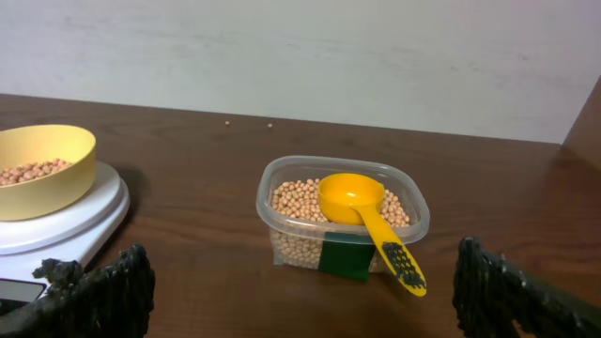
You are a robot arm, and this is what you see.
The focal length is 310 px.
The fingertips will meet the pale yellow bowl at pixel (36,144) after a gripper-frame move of 28.3 centimeters to the left, 4.1 centimeters down and 23.2 centimeters forward.
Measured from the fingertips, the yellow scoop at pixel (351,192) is 22.4 centimeters away.
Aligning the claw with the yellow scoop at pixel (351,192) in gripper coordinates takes 5.4 centimeters to the right and 8.2 centimeters down.
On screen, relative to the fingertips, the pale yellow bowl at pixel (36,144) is higher.
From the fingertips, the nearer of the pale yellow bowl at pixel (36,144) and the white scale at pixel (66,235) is the white scale.
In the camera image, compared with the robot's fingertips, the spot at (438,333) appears lower.
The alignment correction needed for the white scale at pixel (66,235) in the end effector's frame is 21.1 centimeters to the left and 9.8 centimeters down.
